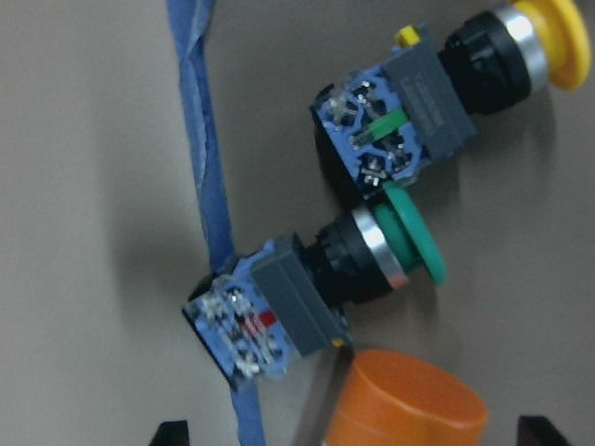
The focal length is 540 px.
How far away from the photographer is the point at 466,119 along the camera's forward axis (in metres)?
0.154

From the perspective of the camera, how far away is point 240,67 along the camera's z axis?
0.180 metres

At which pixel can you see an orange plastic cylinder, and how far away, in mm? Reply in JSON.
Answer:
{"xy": [395, 432], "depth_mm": 156}

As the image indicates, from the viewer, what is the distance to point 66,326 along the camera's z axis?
195mm

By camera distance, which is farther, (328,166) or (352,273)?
(328,166)

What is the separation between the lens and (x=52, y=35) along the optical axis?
0.581ft

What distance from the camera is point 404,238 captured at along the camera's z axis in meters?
0.159

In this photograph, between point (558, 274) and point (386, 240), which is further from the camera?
point (558, 274)

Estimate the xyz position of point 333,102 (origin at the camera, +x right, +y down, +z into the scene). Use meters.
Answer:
(0.010, -0.035, 0.155)

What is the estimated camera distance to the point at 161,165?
0.185 metres

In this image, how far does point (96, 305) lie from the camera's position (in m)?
0.194

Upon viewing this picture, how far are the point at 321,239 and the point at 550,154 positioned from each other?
89mm

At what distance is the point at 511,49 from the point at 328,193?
0.073 m

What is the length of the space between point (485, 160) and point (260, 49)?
0.086 m

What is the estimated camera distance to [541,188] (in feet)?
0.621

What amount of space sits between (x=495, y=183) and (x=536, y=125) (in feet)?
0.079

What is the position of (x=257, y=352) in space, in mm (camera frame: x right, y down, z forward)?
(-13, 41, 168)

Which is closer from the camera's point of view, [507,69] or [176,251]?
[507,69]
